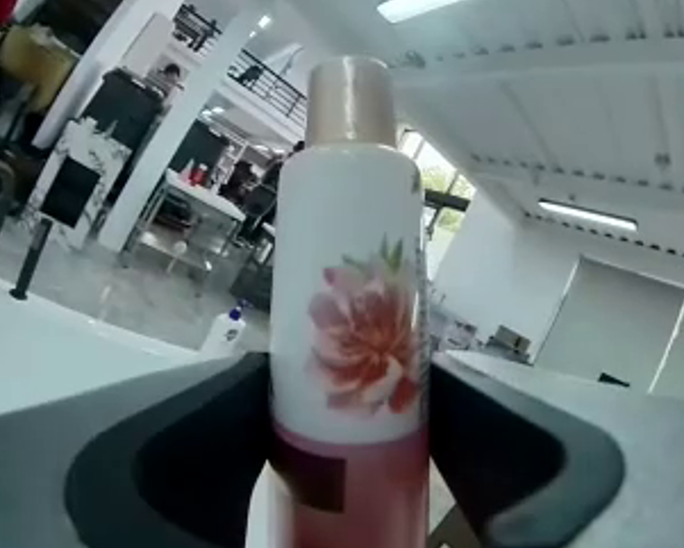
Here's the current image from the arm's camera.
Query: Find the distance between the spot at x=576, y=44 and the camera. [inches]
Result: 64.9 inches
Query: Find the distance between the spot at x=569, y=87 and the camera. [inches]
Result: 82.7 inches
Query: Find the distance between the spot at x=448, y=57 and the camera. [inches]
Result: 101.1 inches
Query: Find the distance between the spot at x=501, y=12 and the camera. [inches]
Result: 68.9 inches
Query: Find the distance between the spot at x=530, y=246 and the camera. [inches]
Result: 209.5 inches
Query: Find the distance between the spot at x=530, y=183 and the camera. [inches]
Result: 149.1 inches
